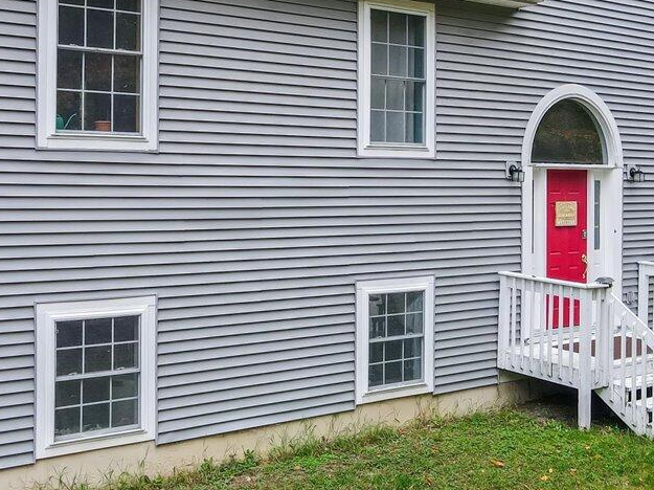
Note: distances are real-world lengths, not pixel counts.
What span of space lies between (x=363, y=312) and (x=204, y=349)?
1643 millimetres

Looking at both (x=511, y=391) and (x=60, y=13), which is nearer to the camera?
(x=60, y=13)

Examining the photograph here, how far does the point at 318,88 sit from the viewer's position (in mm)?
6713

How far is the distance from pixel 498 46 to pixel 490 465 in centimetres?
416

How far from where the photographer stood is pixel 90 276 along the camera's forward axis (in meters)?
5.65

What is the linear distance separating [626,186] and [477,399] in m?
3.23

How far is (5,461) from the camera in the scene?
212 inches

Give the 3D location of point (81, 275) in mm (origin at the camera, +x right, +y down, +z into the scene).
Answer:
(-1856, 224, 5603)

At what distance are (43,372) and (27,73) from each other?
2166 mm

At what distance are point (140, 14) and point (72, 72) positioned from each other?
73 cm

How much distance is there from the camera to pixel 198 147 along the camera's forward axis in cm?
606

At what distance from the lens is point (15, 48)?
202 inches

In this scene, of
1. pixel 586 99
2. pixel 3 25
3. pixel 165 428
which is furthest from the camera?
pixel 586 99

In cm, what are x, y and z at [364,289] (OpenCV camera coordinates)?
(34, 40, 716)

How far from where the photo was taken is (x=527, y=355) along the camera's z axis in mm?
7879

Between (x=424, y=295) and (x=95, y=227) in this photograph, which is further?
(x=424, y=295)

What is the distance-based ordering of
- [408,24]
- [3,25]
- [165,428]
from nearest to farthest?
1. [3,25]
2. [165,428]
3. [408,24]

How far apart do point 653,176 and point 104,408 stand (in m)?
7.09

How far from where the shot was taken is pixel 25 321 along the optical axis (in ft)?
17.7

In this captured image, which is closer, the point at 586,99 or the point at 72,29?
the point at 72,29

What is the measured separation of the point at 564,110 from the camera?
869 centimetres

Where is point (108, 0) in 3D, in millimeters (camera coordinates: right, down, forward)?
(-1693, -1887, 5526)

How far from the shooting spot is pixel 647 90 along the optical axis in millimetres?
9320
